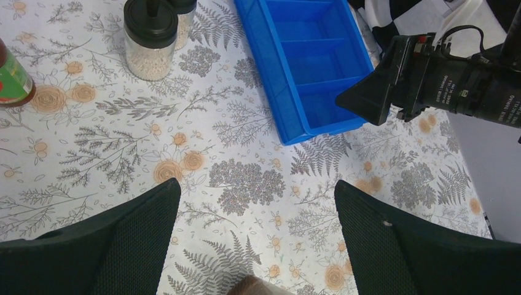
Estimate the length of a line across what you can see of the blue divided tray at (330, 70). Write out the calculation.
True size ≈ 20.6 cm
Opposite edges: (260, 76), (362, 41)
Apparent size = √((362 − 260)² + (76 − 41)²) = 108 px
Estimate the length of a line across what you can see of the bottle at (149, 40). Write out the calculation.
True size ≈ 6.1 cm
Opposite edges: (125, 40), (176, 40)
Apparent size = 176 − 125 = 51 px
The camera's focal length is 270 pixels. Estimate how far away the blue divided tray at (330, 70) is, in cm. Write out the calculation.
Distance = focal length × true size ÷ apparent size = 270 × 20.6 ÷ 108 = 51.5 cm
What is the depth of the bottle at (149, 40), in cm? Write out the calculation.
Distance = focal length × true size ÷ apparent size = 270 × 6.1 ÷ 51 = 32.3 cm
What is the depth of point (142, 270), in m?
0.10
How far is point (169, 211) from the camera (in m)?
0.13
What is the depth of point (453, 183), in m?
0.64
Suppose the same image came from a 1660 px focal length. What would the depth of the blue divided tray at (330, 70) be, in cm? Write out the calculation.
Distance = focal length × true size ÷ apparent size = 1660 × 20.6 ÷ 108 = 316.6 cm
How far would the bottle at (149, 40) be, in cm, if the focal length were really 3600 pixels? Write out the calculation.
Distance = focal length × true size ÷ apparent size = 3600 × 6.1 ÷ 51 = 430.6 cm
